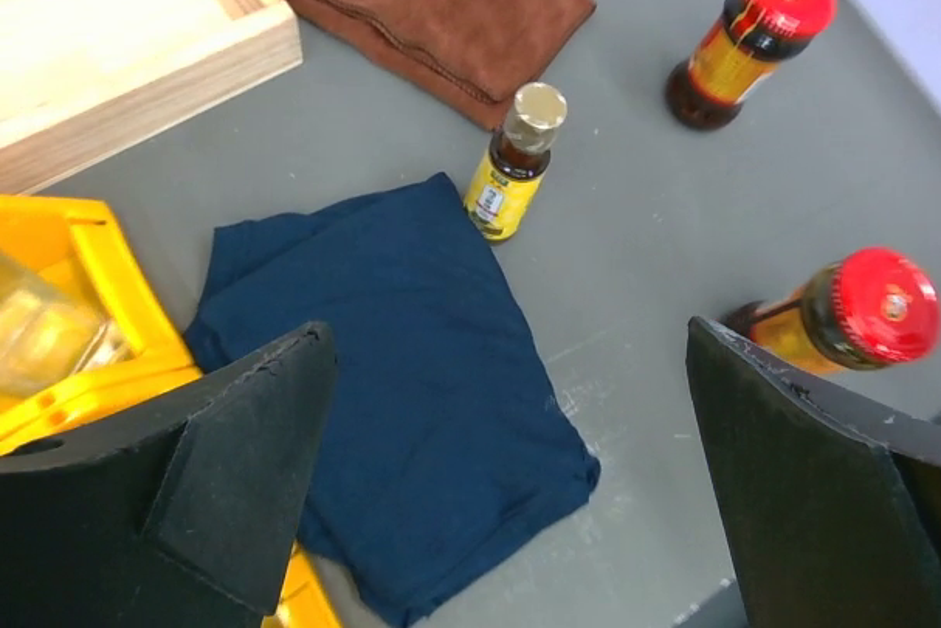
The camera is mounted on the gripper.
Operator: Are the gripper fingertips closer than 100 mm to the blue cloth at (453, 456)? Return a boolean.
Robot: False
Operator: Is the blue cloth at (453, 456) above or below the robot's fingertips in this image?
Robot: Below
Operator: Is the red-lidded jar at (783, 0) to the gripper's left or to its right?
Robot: right
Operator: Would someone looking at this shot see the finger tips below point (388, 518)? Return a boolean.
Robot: False
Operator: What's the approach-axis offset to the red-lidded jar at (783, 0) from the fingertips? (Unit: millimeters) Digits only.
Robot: 308
